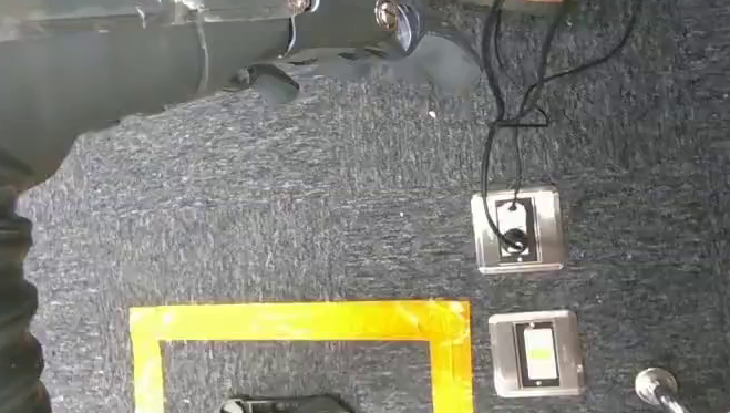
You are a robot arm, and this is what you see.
> Which has the lower depth value, the surface at <172, 199> or the surface at <684, 301>?
the surface at <684, 301>
> Does the surface at <695, 299> fall at a range of less than 39 centimetres from the camera?
no
> Estimate depth: the surface at <392, 321>. Use centimeters.
69.3 centimetres
> What's the 3D distance the surface at <392, 321> to the surface at <158, 395>? Use centimeters.
44.0 centimetres
> Using depth, how far is the surface at <172, 199> from the surface at <509, 282>? Use centimeters.
55.4 centimetres
